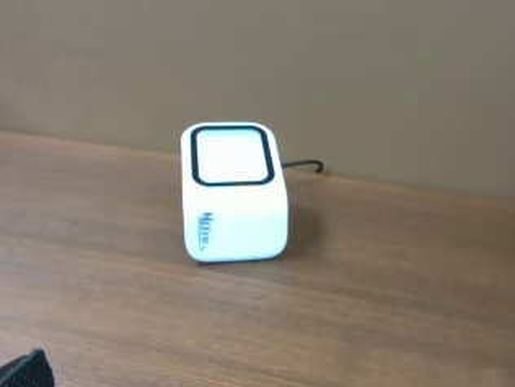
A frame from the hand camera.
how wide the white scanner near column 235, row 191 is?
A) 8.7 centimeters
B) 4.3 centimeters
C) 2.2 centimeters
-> A
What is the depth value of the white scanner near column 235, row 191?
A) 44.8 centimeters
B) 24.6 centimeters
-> A
